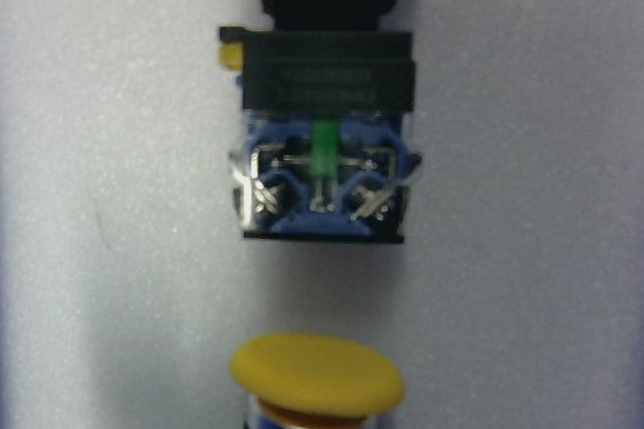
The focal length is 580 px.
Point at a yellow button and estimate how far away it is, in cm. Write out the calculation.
Pixel: (323, 375)
Edge pixels: (230, 364), (403, 384)
Apparent size = sqrt((403 - 230)^2 + (384 - 364)^2) = 174 px
Actual size: about 4.1 cm
Distance from the camera = focal length * actual size / apparent size = 580 * 4.1 / 174 = 13.7 cm
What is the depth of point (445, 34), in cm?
14.0
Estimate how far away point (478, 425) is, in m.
0.158
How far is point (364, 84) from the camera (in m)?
0.110
